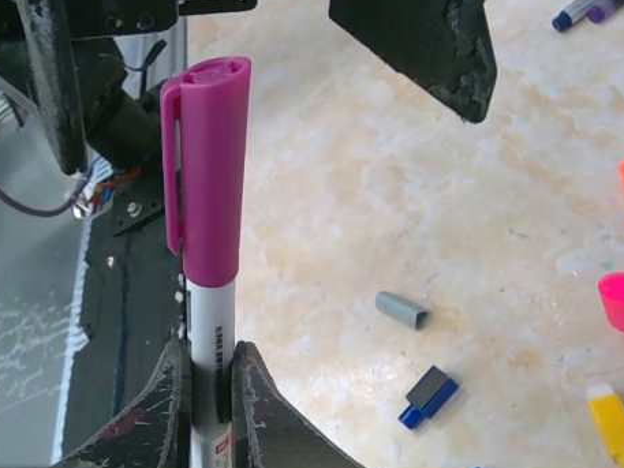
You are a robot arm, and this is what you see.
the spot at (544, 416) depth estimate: 279 millimetres
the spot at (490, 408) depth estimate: 292 millimetres
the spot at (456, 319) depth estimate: 327 millimetres
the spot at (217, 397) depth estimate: 124 millimetres
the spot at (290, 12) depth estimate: 596 millimetres
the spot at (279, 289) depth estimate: 404 millimetres
